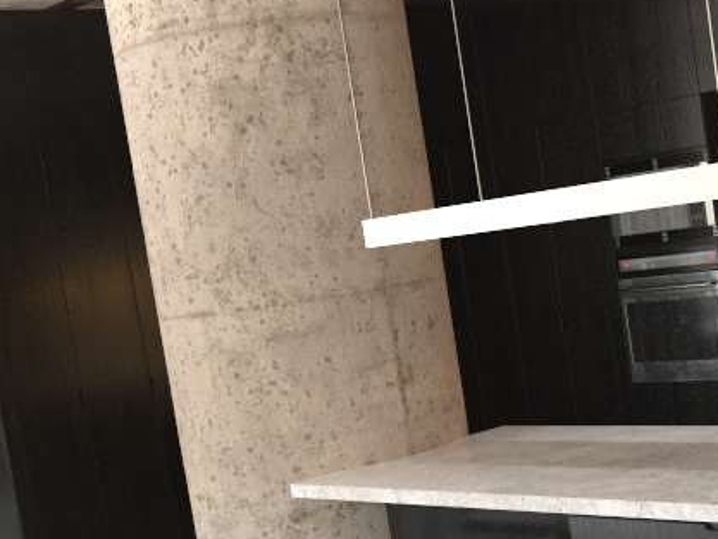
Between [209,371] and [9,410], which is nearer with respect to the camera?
[209,371]

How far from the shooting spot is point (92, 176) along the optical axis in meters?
7.62

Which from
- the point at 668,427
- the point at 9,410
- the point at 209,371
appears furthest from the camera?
the point at 9,410

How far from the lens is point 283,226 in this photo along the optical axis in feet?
17.4

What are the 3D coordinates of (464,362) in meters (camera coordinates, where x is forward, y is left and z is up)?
(8.62, -0.59, -0.53)

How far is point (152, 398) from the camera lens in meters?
7.70

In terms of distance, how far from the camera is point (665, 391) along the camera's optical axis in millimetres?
7441

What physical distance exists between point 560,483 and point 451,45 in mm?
4378

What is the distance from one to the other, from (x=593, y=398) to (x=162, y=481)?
2227 millimetres

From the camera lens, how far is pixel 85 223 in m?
7.57

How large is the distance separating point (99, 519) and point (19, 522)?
40 centimetres

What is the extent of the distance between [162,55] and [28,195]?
87.9 inches

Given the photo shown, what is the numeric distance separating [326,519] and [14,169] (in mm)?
2862

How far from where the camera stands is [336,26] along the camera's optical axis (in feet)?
17.6

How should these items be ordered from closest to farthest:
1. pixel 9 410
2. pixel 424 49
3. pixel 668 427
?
pixel 668 427 < pixel 9 410 < pixel 424 49

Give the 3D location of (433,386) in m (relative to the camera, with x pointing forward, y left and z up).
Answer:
(5.50, -0.27, -0.42)

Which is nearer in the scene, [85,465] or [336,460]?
[336,460]

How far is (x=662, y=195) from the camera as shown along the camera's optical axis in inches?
158

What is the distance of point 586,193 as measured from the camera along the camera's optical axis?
4225 mm

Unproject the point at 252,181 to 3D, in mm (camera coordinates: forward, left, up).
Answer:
(5296, 357, 294)

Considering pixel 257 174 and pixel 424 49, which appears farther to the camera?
pixel 424 49

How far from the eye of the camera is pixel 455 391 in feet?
18.5

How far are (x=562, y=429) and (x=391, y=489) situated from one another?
943 mm
